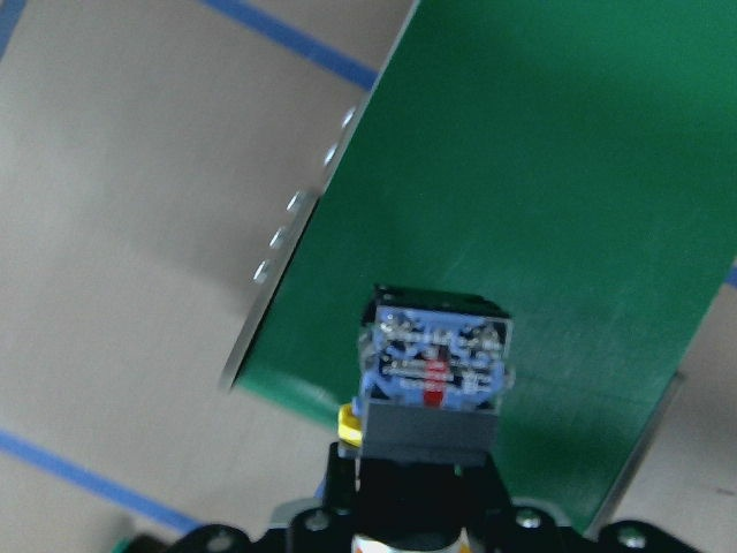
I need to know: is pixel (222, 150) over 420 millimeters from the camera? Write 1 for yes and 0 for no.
0
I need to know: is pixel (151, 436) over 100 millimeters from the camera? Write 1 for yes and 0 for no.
1
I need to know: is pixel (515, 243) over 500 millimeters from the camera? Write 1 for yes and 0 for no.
0
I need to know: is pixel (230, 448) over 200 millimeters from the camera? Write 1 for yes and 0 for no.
1
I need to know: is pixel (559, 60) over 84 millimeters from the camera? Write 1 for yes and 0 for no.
1
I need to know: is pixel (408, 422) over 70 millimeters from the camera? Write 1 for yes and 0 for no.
1
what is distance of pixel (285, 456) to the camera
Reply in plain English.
About 278 millimeters from the camera.
